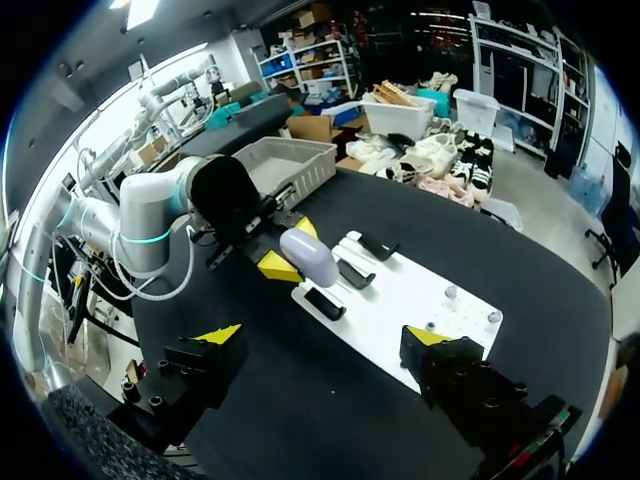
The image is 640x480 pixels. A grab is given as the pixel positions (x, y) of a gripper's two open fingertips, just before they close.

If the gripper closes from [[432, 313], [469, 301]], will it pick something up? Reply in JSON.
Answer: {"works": false, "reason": "slips"}

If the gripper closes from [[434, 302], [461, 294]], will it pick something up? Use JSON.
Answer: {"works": true}

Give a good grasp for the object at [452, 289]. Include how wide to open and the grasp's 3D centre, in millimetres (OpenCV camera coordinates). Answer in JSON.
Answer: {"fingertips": [[436, 290], [458, 306]], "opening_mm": 40, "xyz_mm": [172, 66, 253]}

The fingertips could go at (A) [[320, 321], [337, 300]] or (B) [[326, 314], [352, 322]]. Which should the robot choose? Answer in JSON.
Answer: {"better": "A", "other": "finger_hits_object"}

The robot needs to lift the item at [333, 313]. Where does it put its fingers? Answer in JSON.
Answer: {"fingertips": [[317, 320], [336, 298]]}

